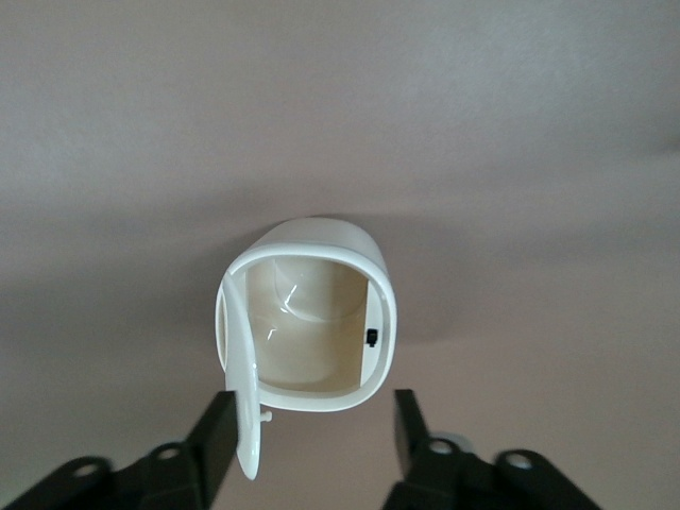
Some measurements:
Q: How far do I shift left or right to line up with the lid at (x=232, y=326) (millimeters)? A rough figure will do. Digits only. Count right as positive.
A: -66
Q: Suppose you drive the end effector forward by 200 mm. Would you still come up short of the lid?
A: no
